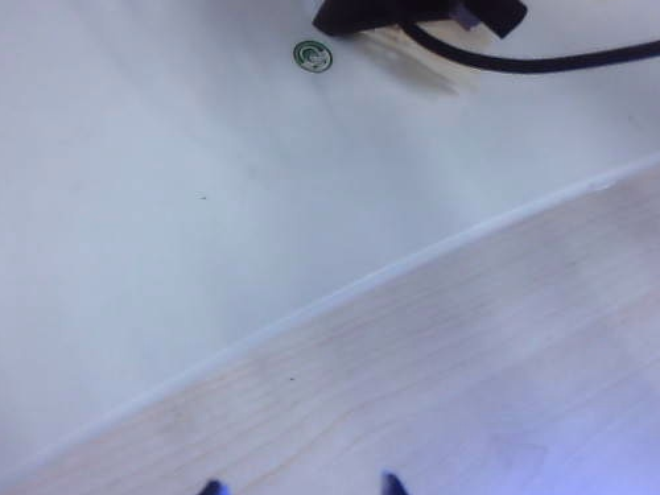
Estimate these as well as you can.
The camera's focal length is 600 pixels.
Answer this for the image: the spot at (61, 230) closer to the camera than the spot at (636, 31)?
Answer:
Yep
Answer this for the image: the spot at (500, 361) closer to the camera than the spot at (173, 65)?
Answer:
Nope
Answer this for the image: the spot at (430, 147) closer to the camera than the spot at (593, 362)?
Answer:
Yep
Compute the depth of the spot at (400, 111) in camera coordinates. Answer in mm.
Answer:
273
